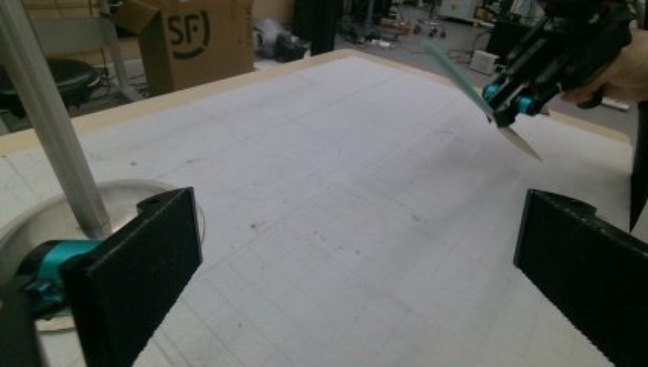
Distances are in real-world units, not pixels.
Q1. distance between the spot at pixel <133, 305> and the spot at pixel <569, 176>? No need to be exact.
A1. 48 cm

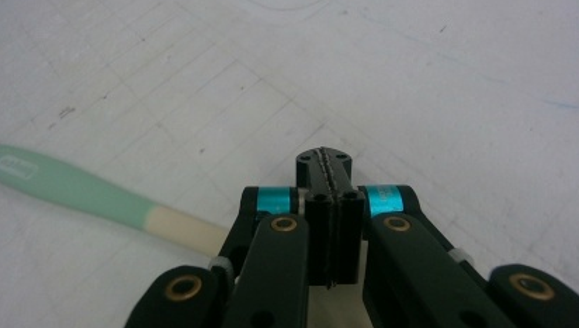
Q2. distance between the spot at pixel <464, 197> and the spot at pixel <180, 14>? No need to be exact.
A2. 17 cm

